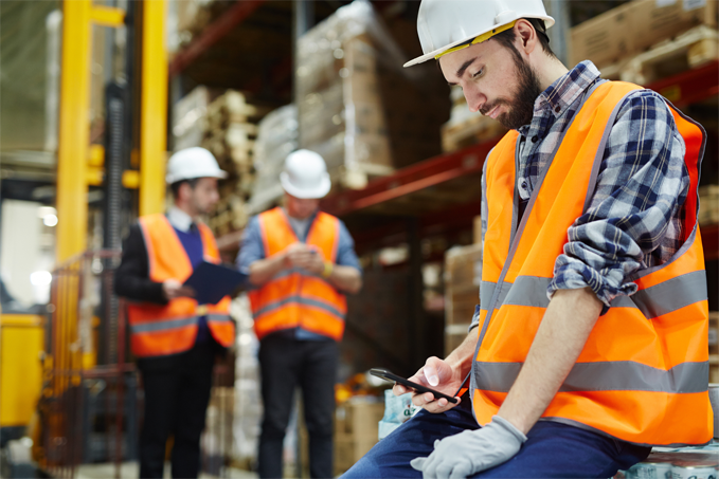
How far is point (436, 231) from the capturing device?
24.5ft

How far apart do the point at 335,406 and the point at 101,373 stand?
187 cm

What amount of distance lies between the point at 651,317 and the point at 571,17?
3.82 metres

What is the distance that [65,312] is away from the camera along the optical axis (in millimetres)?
5973

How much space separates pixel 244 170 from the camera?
725 cm

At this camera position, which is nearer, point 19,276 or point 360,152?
point 360,152

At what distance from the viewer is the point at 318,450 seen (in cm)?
405

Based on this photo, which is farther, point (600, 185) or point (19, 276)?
point (19, 276)

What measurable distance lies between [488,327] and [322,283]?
279 cm

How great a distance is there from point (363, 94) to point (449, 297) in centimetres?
174

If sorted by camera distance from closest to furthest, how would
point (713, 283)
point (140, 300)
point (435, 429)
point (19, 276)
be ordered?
point (435, 429) < point (140, 300) < point (713, 283) < point (19, 276)

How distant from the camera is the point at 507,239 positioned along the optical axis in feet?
5.51

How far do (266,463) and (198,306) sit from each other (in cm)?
101

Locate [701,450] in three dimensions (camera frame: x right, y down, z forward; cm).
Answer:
(77, 48, 163)

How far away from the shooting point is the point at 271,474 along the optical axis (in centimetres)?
394

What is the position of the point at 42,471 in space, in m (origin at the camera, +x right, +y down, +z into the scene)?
(-2.53, 1.85, 5.74)

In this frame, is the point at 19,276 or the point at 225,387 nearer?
the point at 225,387

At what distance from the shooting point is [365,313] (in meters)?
6.28

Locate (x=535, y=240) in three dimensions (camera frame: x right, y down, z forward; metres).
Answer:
(0.38, 0.00, 1.54)

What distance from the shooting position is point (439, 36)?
1.65 m

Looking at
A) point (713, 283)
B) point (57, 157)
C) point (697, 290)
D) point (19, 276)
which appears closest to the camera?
point (697, 290)

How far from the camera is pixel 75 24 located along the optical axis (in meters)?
6.91

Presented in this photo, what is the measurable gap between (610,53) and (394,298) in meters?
3.17
